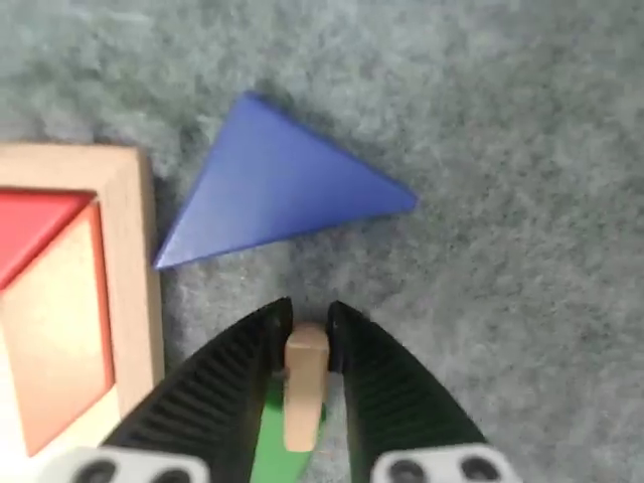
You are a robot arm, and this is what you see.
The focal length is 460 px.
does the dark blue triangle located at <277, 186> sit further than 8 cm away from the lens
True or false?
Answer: true
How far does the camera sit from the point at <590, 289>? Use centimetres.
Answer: 12.4 cm
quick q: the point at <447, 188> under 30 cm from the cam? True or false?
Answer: true
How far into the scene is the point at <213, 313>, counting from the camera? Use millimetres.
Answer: 127 mm
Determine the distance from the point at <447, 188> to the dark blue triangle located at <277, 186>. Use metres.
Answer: 0.043 m
